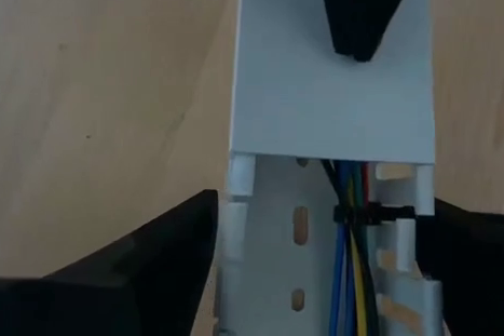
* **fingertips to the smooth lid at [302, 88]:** 4.4 centimetres
